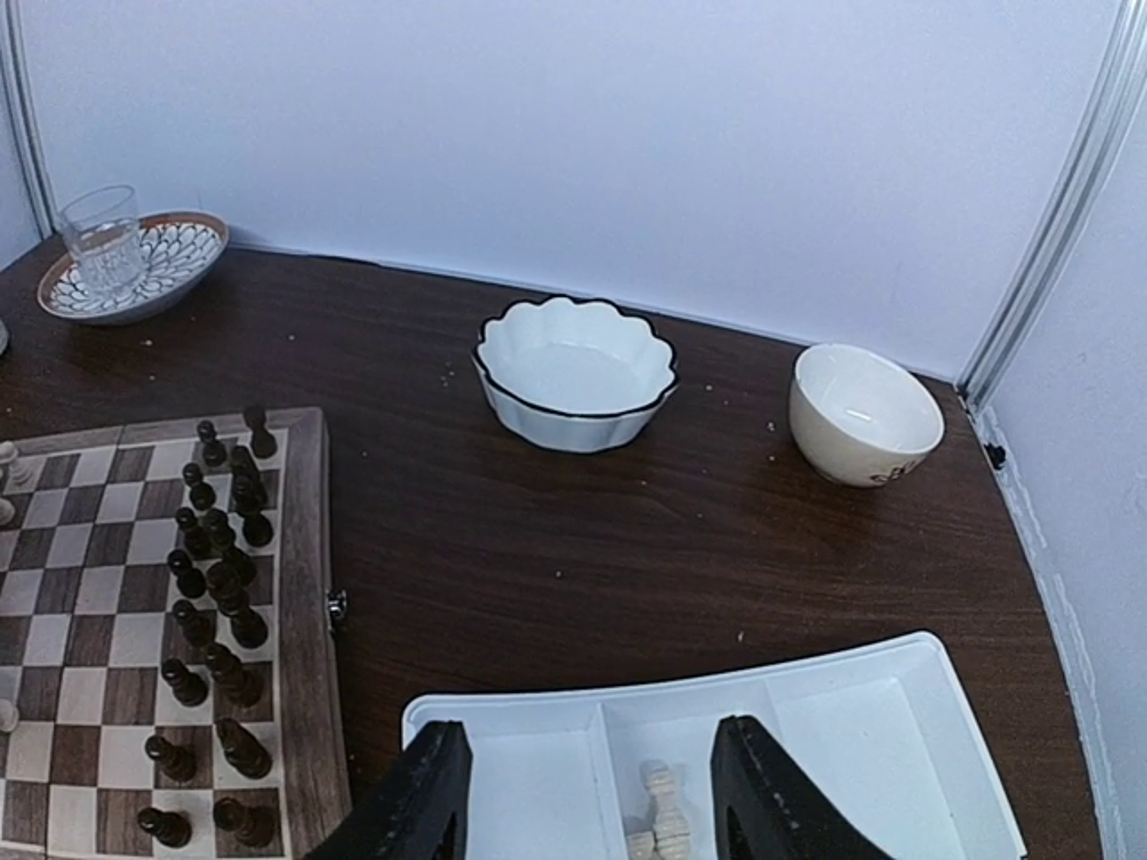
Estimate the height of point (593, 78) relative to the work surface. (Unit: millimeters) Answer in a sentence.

It's 195 millimetres up.

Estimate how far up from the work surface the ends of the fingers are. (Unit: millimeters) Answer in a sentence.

The drop is 181 millimetres.

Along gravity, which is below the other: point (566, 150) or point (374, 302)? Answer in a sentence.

Point (374, 302) is lower.

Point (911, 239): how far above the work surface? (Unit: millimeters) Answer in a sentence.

Its height is 121 millimetres.

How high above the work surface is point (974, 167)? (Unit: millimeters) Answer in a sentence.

Its height is 209 millimetres.

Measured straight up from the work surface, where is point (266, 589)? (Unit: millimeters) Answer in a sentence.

Its height is 24 millimetres.

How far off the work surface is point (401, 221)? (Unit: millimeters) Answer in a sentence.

Its height is 35 millimetres.

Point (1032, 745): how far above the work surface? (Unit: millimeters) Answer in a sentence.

Its height is 0 millimetres.

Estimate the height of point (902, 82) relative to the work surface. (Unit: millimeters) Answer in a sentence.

It's 259 millimetres up.

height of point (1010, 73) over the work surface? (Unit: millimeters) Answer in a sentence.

It's 306 millimetres up.

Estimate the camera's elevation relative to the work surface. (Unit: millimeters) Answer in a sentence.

It's 283 millimetres up.

